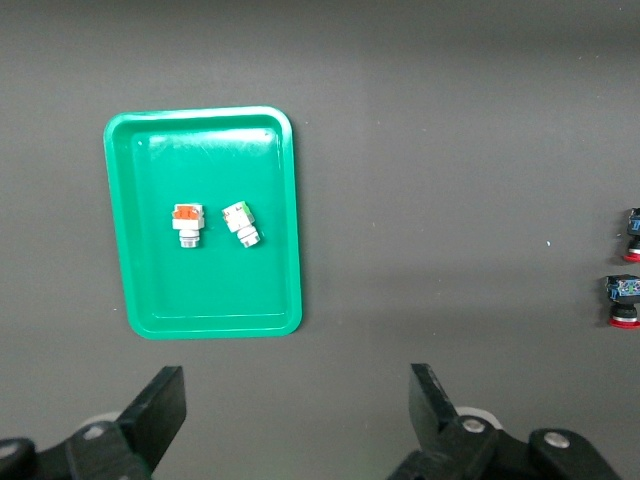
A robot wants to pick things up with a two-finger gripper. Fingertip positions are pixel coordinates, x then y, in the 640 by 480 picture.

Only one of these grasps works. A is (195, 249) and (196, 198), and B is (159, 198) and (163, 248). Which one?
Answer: A

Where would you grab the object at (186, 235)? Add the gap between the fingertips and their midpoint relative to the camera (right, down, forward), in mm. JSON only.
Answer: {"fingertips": [[169, 227], [217, 221]], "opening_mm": 72, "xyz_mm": [-192, -29, 575]}

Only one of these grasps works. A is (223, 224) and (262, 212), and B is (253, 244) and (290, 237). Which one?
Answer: A

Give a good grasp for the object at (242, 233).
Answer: [[216, 219], [270, 225]]

